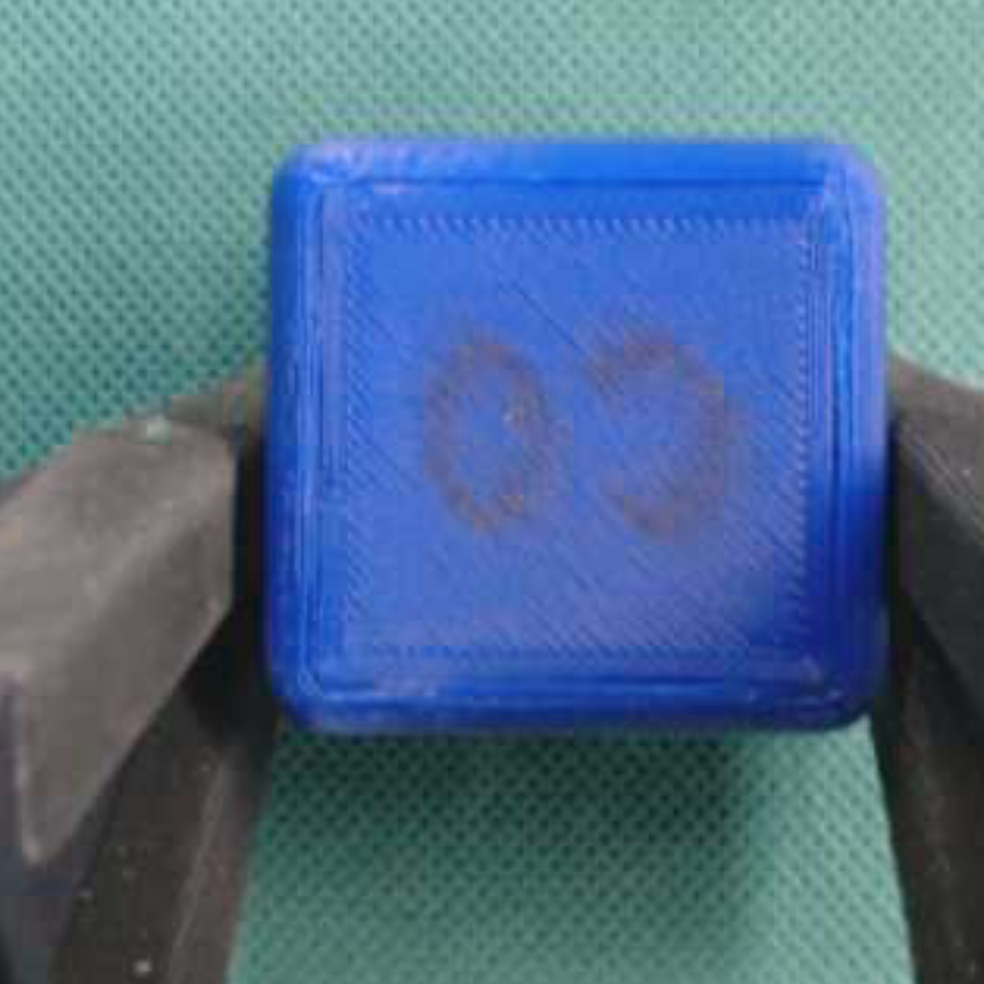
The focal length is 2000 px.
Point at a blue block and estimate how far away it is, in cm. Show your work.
Location: (578, 440)
Edge pixels: (271, 437), (882, 437)
Size in the image = 882 - 271 = 611 px
Real size: about 4.0 cm
Distance from the camera = focal length * real size / size in the image = 2000 * 4.0 / 611 = 13.1 cm
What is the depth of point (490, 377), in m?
0.128
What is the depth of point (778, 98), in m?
0.168
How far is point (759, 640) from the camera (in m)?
0.128
